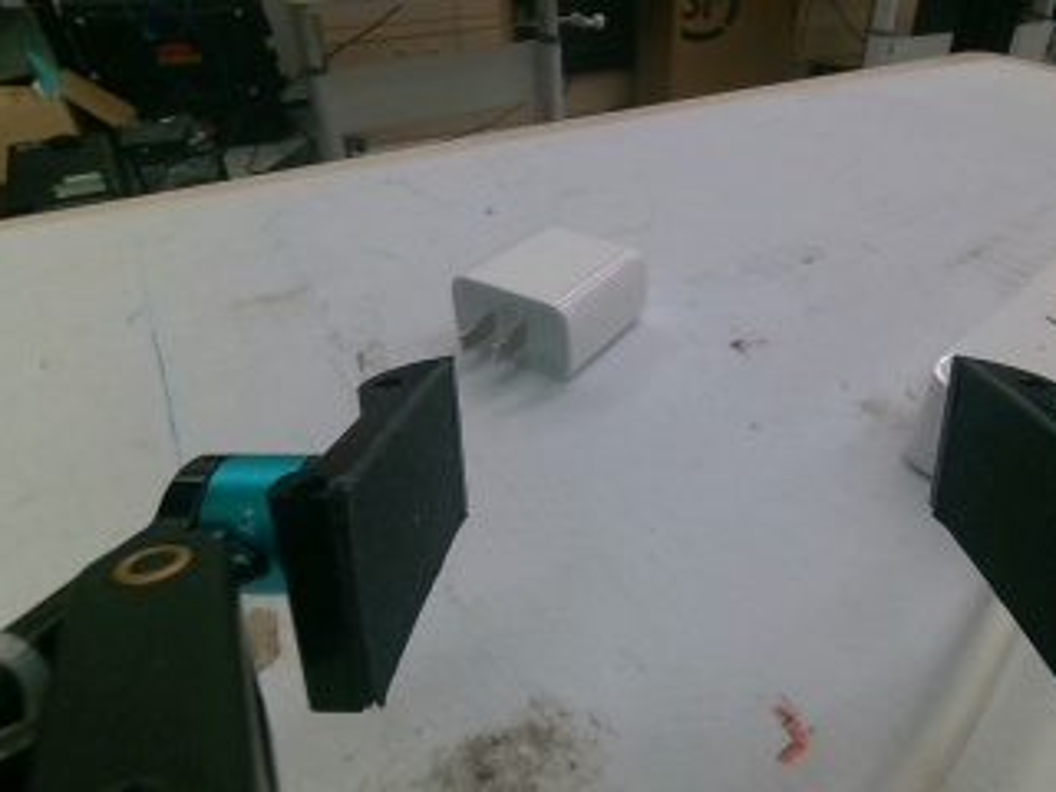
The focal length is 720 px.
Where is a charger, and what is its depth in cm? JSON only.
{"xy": [556, 301], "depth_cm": 21.7}
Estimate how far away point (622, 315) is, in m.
0.245
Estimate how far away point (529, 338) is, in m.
0.227
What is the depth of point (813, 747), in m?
0.137
